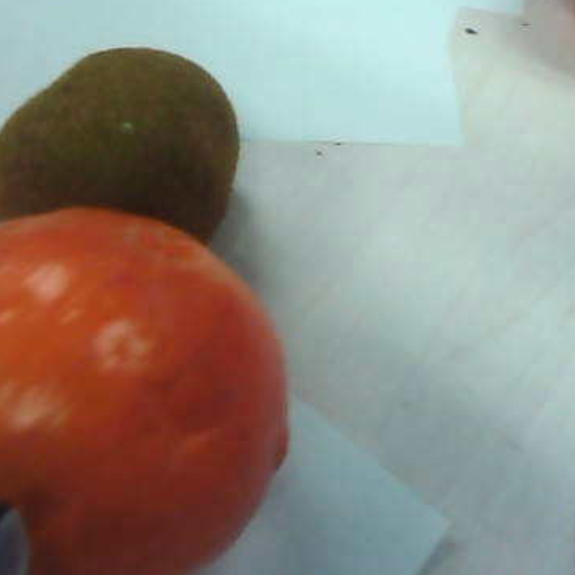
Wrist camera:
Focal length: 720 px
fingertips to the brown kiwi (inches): 4.3
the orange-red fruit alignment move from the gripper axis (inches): left by 1.3, then up by 0.2
